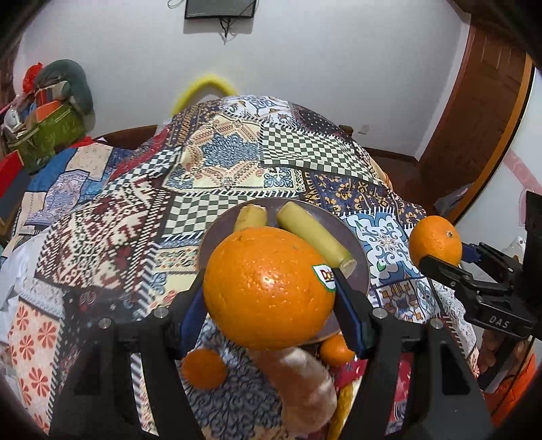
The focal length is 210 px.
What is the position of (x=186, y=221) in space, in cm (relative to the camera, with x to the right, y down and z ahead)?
(-11.5, 0.4, 26.7)

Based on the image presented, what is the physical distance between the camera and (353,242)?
0.250 metres

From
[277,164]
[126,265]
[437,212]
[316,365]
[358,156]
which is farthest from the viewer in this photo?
[437,212]

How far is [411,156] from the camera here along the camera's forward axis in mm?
1876

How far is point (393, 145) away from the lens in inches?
68.23

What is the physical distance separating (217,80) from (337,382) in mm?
1444

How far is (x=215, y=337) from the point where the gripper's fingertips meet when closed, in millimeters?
97

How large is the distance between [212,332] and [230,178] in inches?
9.83

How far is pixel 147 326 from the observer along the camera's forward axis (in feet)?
0.201

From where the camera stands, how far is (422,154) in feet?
5.610

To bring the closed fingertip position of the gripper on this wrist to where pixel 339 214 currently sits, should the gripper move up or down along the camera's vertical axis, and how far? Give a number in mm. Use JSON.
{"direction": "up", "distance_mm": 40}

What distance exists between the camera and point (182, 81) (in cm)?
101.5

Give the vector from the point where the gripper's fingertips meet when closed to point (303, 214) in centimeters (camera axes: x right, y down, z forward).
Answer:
(3.8, -3.9, 11.4)

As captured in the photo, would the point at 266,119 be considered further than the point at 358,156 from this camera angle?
No

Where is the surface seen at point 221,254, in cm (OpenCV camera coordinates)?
(-2.5, 1.8, 10.1)

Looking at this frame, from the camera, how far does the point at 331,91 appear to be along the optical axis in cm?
126.1

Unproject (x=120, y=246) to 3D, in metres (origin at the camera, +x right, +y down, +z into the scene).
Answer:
(-0.177, 0.034, 0.197)

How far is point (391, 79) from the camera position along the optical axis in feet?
3.861

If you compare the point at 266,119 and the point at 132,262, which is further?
the point at 266,119

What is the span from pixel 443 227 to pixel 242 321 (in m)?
0.186

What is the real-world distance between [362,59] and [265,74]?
2.374 feet

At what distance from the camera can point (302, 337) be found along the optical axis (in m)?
0.085

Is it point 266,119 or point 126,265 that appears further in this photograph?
point 266,119

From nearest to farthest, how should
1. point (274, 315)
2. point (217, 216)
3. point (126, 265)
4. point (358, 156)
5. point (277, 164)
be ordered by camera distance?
point (274, 315), point (126, 265), point (217, 216), point (277, 164), point (358, 156)

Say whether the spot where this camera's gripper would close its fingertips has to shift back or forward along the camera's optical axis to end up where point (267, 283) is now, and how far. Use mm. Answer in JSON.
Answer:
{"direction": "back", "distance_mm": 45}

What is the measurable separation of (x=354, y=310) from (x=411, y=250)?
0.126 m

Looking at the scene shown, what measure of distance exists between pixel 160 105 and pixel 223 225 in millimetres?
1330
